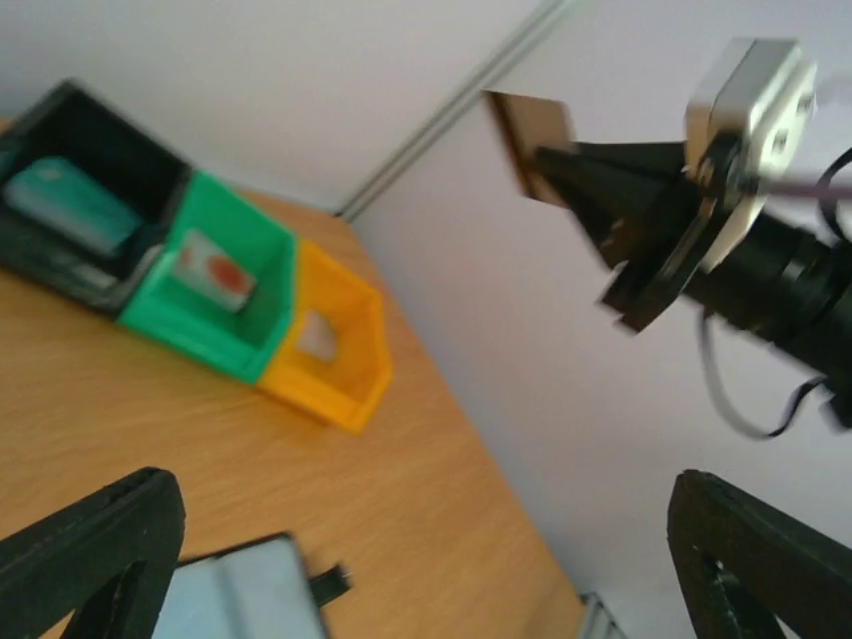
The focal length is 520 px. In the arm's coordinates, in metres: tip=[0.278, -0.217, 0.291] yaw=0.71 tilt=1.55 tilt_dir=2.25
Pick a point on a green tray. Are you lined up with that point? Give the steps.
Green tray: pixel (200, 336)
Spot straight below the gripper: below the picture
Error right in the picture ~ -0.032 m
Error up in the picture ~ 0.297 m
Picture right, in the arm's axes = (cos(yaw), sin(yaw)) = (cos(0.71), sin(0.71)) = (0.758, 0.652)
Picture up, in the arm's axes = (-sin(yaw), cos(yaw)) = (-0.652, 0.758)
Move = error right * picture right + error up * picture up = -0.032 * (0.758, 0.652) + 0.297 * (-0.652, 0.758) = (-0.218, 0.204) m
Target = tip + move = (0.278, -0.217) + (-0.218, 0.204) = (0.060, -0.013) m
Length of the move = sqrt((-0.218)**2 + 0.204**2) = 0.299 m
Lined up (within 0.02 m)? 0.299 >= 0.02, so no
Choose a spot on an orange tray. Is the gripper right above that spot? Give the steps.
Orange tray: pixel (326, 393)
Spot straight below the gripper: below the picture
Error right in the picture ~ 0.091 m
Error up in the picture ~ 0.334 m
Picture right, in the arm's axes = (cos(yaw), sin(yaw)) = (cos(0.71), sin(0.71)) = (0.758, 0.652)
Picture up, in the arm's axes = (-sin(yaw), cos(yaw)) = (-0.652, 0.758)
Move = error right * picture right + error up * picture up = 0.091 * (0.758, 0.652) + 0.334 * (-0.652, 0.758) = (-0.149, 0.313) m
Target = tip + move = (0.278, -0.217) + (-0.149, 0.313) = (0.129, 0.096) m
Length of the move = sqrt((-0.149)**2 + 0.313**2) = 0.347 m
Lined up (within 0.02 m)? 0.347 >= 0.02, so no
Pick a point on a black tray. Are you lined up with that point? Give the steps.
Black tray: pixel (53, 273)
Spot straight below the gripper: below the picture
Error right in the picture ~ -0.136 m
Error up in the picture ~ 0.263 m
Picture right, in the arm's axes = (cos(yaw), sin(yaw)) = (cos(0.71), sin(0.71)) = (0.758, 0.652)
Picture up, in the arm's axes = (-sin(yaw), cos(yaw)) = (-0.652, 0.758)
Move = error right * picture right + error up * picture up = -0.136 * (0.758, 0.652) + 0.263 * (-0.652, 0.758) = (-0.275, 0.111) m
Target = tip + move = (0.278, -0.217) + (-0.275, 0.111) = (0.003, -0.106) m
Length of the move = sqrt((-0.275)**2 + 0.111**2) = 0.297 m
Lined up (within 0.02 m)? 0.297 >= 0.02, so no
